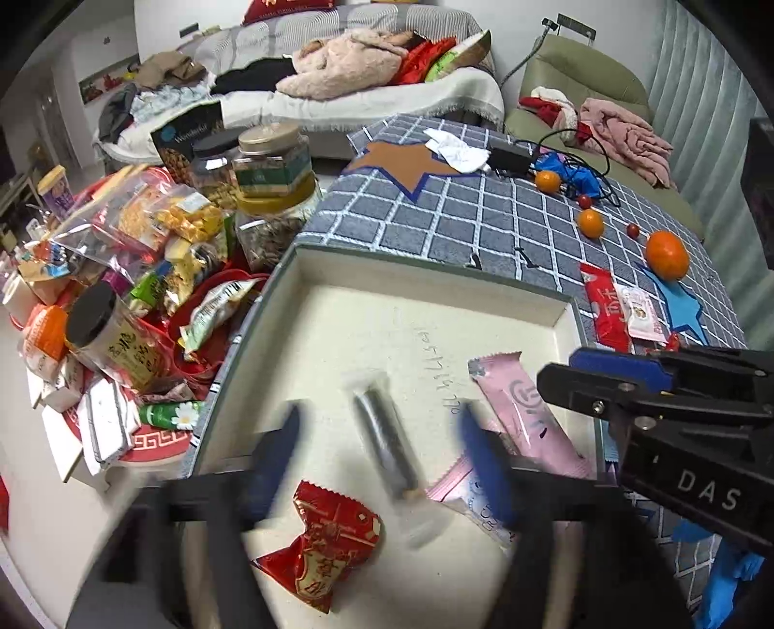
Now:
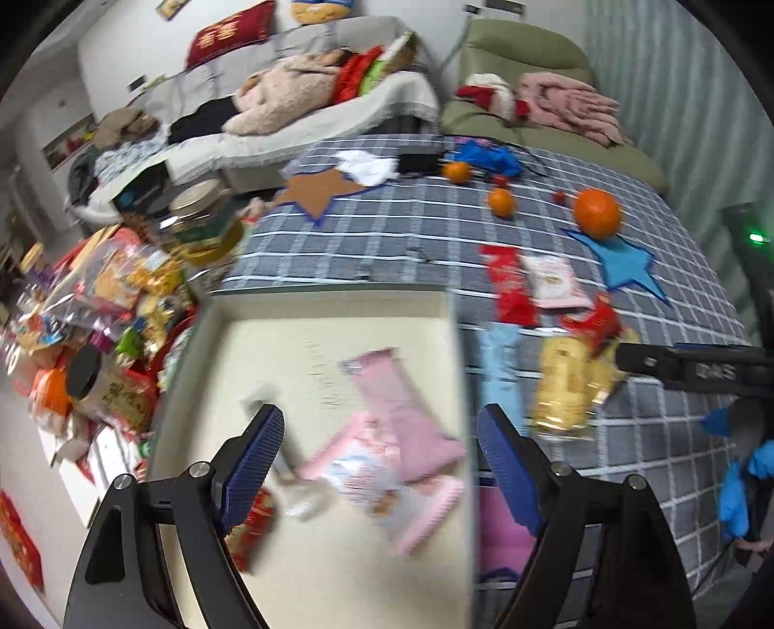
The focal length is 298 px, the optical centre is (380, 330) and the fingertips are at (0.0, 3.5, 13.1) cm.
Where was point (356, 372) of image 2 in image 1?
[479, 374]
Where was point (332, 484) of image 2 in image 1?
[469, 508]
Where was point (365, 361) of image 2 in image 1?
[488, 362]
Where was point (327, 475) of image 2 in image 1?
[463, 497]
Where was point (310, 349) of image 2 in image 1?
[419, 337]
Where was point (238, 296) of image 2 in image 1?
[330, 255]
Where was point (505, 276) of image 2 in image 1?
[603, 298]
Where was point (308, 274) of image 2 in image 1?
[407, 249]
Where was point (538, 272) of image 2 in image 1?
[627, 301]
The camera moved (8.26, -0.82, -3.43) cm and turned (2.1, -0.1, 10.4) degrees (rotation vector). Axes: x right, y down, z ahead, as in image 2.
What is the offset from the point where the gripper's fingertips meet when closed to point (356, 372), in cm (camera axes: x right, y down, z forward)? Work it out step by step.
Match in image 1: (479, 374)
Lens distortion: small
Without the rotation = (479, 374) rotated by (-2.1, 0.1, -10.4) degrees = (487, 366)
Shift in x = 487 - 356 = 131 px
Pixels from centre = 487 - 380 = 107 px
Depth = (focal length × move right - pixels from centre × move ahead) / shift = (298 × 8.26 - 107 × (-3.43)) / 131 = (2461.48 - (-367.01)) / 131 = 2828.49 / 131 = 21.6 cm
Right of the camera = (x - centre x) × depth / focal length = (356 - 380) × 21.6 / 298 = -1.7 cm
Down from the camera = (y - centre y) × depth / focal length = (372 - 330) × 21.6 / 298 = 3.0 cm
From the fingertips = (right, down, depth) - fingertips = (-1.7, 3.0, 21.6) - (0.0, 3.5, 13.1) = (-1.7, -0.5, 8.5) cm
Would the fingertips close on that exact spot? no
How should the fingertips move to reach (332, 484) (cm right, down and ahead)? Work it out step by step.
Match in image 1: (469, 508)
Lens distortion: too large to triangulate
Estimated depth ≈ 15.2 cm
Right of the camera ≈ -2.8 cm
Down from the camera ≈ 8.7 cm
From the fingertips = (right, down, depth) - fingertips = (-2.8, 8.7, 15.2) - (0.0, 3.5, 13.1) = (-2.8, 5.2, 2.1) cm
Would the fingertips close on that exact spot? no
